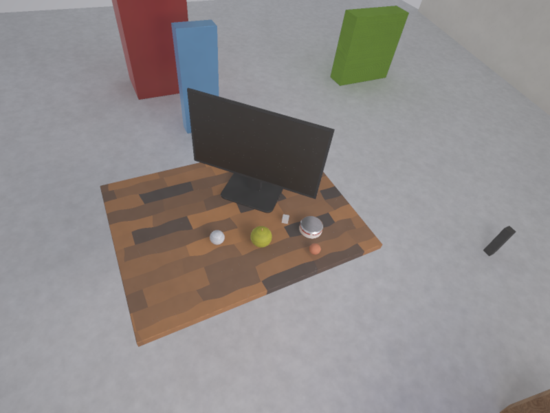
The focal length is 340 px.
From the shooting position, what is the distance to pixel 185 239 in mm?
1206

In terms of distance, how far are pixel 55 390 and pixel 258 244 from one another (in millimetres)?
1208

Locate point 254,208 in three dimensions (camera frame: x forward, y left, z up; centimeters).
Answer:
(132.7, 8.1, -0.9)

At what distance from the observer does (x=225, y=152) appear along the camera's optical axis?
50.51 inches

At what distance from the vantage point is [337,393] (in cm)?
163.6

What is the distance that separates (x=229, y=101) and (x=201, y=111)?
0.426 ft

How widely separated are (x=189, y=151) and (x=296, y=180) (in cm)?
165.1

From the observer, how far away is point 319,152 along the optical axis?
113.9 centimetres

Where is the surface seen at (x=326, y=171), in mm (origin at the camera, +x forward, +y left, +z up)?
(2694, -407, 278)

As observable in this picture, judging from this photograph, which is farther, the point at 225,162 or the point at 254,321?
the point at 254,321

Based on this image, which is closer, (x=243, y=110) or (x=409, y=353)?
(x=243, y=110)

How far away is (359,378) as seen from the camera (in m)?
1.69

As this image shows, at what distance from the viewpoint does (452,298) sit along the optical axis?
204.2 cm

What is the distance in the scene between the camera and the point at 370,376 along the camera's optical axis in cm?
170.3

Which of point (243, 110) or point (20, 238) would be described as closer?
point (243, 110)

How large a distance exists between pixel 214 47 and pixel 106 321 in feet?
6.15

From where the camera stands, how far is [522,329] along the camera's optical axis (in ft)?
6.41
